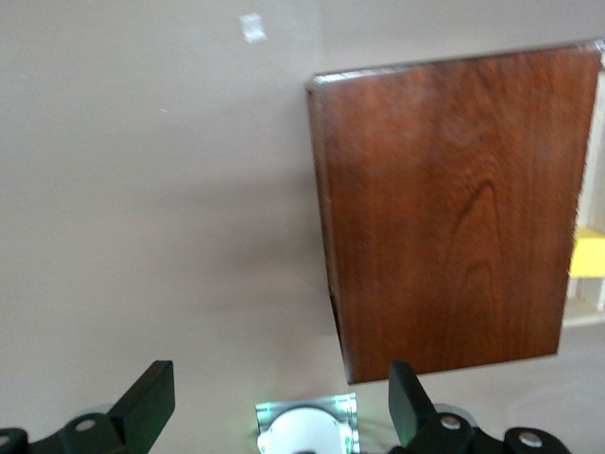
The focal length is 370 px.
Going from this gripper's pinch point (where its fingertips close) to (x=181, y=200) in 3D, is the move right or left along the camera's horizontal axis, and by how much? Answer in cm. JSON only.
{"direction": "left", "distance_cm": 18.0}

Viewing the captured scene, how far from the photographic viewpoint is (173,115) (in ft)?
1.705

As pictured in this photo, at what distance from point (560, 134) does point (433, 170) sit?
0.405 ft

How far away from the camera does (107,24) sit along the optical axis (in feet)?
1.563

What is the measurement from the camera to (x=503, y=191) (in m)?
0.361

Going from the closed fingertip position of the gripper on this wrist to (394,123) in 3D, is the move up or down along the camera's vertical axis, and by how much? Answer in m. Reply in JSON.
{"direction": "up", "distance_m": 0.161}

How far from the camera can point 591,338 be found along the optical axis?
691 millimetres

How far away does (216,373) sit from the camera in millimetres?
674

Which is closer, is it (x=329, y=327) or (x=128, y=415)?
(x=128, y=415)

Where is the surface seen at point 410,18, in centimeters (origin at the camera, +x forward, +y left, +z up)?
(49.2, -14.3, 28.8)

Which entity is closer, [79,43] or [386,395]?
[79,43]

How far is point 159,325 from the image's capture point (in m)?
0.633

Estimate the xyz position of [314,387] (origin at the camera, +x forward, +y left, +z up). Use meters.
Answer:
(0.697, -0.017, -0.298)

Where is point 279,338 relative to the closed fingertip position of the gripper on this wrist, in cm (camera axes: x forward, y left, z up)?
(49.0, 3.6, -12.9)

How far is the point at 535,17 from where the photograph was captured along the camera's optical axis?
49.8 centimetres

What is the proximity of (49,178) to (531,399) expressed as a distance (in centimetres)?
95.9

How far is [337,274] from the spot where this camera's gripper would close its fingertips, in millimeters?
226

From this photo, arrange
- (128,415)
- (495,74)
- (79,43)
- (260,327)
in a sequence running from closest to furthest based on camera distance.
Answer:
(128,415)
(495,74)
(79,43)
(260,327)

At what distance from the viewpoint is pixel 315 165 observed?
0.545 metres

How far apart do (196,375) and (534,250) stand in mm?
584

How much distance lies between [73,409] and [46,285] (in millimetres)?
262

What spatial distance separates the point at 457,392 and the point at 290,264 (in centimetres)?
43.3

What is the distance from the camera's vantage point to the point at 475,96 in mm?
329

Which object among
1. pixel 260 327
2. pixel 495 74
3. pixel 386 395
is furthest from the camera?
pixel 386 395

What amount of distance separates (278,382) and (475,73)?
59.7 centimetres

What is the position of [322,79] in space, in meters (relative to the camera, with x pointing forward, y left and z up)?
(0.319, -0.015, 0.132)

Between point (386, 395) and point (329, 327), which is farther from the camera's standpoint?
point (386, 395)
